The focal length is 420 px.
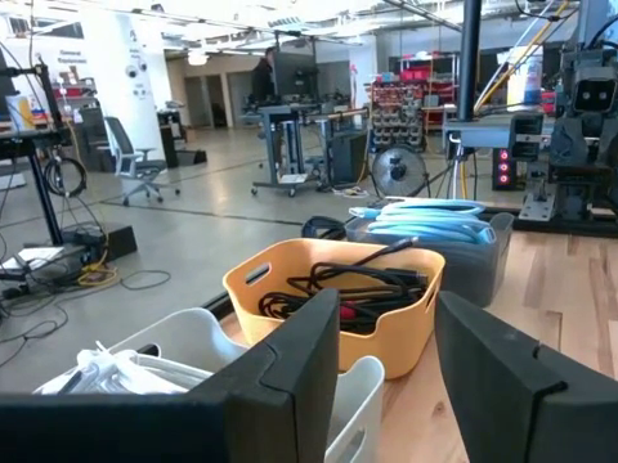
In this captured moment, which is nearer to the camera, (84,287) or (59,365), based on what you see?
(59,365)

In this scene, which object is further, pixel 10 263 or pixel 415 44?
pixel 415 44

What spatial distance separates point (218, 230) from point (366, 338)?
3.670 metres

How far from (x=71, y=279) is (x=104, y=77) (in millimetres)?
2890

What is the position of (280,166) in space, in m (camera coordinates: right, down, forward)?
(-0.328, -0.765, 4.999)

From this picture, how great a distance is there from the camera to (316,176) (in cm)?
490.9

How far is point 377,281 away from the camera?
0.441m

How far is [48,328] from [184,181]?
3005 mm

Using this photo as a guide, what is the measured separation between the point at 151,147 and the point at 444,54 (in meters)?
3.816

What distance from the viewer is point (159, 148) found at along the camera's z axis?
564.6cm

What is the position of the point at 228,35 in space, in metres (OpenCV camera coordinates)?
(-1.035, -2.561, 5.582)

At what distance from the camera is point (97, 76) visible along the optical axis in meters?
5.133

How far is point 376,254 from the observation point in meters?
0.457

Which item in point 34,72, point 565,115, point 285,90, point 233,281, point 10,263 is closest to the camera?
point 233,281

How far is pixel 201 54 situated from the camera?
5.825 meters

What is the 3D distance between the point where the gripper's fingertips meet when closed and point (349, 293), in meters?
0.338

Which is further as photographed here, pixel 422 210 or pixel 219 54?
pixel 219 54

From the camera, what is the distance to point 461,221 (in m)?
0.470

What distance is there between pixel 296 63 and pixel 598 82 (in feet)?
15.327

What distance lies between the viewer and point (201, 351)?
37.2cm

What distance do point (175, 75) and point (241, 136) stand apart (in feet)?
3.968

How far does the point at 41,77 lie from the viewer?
289.0 cm

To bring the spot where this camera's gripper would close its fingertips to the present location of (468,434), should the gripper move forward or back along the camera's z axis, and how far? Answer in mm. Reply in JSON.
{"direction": "back", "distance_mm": 27}

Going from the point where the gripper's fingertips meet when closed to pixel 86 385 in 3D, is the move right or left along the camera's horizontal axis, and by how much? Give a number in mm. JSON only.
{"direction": "left", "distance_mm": 155}

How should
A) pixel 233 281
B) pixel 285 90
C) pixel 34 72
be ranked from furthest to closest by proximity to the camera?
pixel 285 90 → pixel 34 72 → pixel 233 281

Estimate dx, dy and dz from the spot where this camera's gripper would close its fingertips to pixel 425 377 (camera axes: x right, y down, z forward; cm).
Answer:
(7.8, 10.4, 23.7)

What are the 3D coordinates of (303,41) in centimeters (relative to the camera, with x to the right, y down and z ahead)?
(-6.0, -232.5, 515.6)
